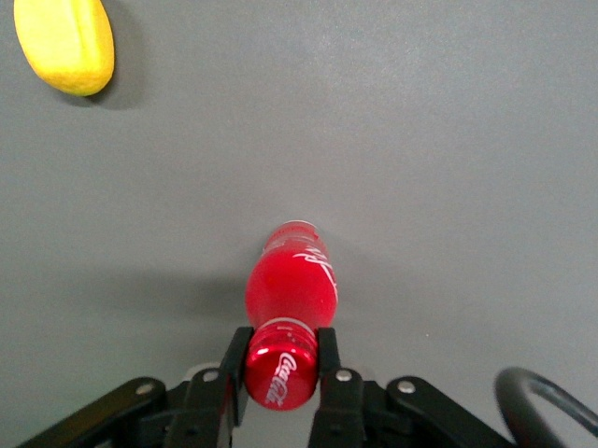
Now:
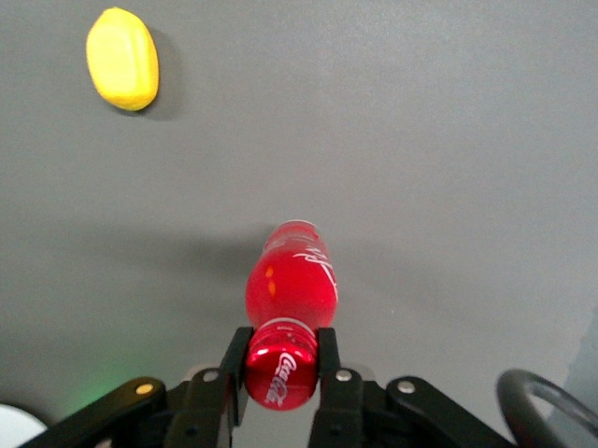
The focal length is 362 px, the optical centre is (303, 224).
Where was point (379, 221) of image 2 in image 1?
[399, 225]
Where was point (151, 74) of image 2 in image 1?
[102, 46]
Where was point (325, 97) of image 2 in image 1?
[323, 72]
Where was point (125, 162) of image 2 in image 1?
[77, 164]
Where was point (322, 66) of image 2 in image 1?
[318, 34]
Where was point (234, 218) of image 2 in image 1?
[217, 229]
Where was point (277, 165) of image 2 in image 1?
[267, 159]
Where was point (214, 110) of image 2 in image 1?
[186, 94]
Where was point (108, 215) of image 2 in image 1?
[57, 232]
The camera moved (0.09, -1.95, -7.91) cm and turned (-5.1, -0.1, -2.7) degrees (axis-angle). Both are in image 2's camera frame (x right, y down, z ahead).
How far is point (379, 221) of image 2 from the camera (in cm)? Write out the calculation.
Same point in image 1: (399, 225)
Lens distortion: small
Corrected for the turn = (399, 225) rotated by (5.1, 0.1, 2.7) degrees = (401, 197)
Shift in y = 197 - 221 = -24 px
Pixels from centre = 197 - 224 = -27 px
Depth = (focal length · move down - pixels from centre · move ahead) / shift = (362 · (-1.95) - (-27) · (-7.91)) / (-24) = (-705.9 - 213.57) / (-24) = -919.47 / (-24) = 38.3 cm
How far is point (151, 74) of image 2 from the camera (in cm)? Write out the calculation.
Same point in image 1: (102, 46)
Lens distortion: small
Corrected for the turn = (102, 46) rotated by (5.1, 0.1, 2.7) degrees = (102, -6)
Shift in y = -6 - 74 = -80 px
Pixels from centre = -6 - 224 = -230 px
Depth = (focal length · move down - pixels from centre · move ahead) / shift = (362 · (-1.95) - (-230) · (-7.91)) / (-80) = (-705.9 - 1819.3) / (-80) = -2525.2 / (-80) = 31.6 cm
